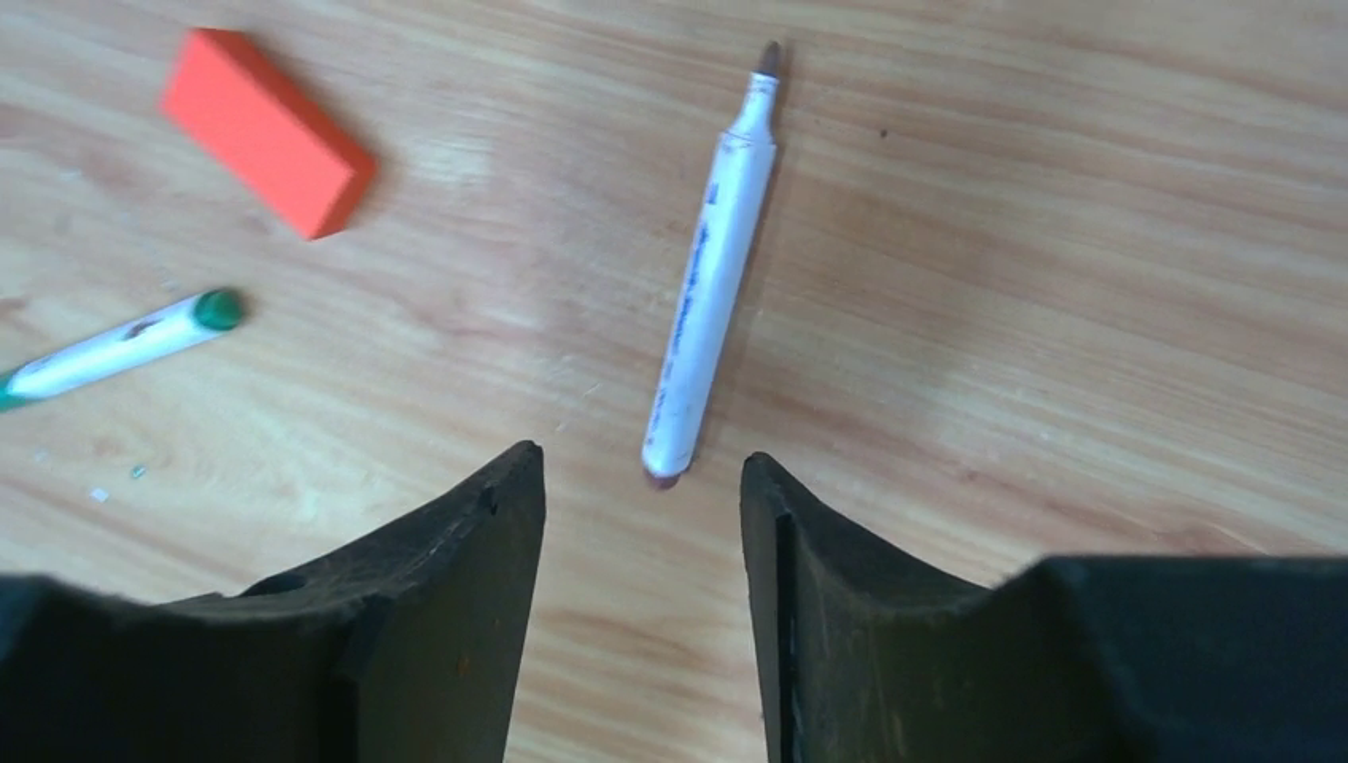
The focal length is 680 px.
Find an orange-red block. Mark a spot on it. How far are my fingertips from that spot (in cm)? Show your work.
Where the fingertips would meet: at (640, 460), depth ≈ 14.9 cm
Orange-red block: at (236, 104), depth ≈ 16.7 cm
Ahead = object depth - fingertip depth = 16.7 - 14.9 = 1.8 cm
Right of the fingertips ≈ -10.1 cm
Down from the fingertips ≈ -8.6 cm
Straight-line distance = sqrt(ahead^2 + right^2 + down^2) = sqrt(1.8^2 + (-10.1)^2 + (-8.6)^2) = 13.4 cm
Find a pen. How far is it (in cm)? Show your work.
Pixel: (741, 166)
Opposite edges: (657, 485), (774, 44)
Size in pixels = sqrt((774 - 657)^2 + (485 - 44)^2) = 456 px
True size ≈ 11.0 cm
Distance from the camera = focal length * true size / size in pixels = 680 * 11.0 / 456 = 16.4 cm
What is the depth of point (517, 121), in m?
0.167
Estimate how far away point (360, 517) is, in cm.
22.6
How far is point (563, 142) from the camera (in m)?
0.166
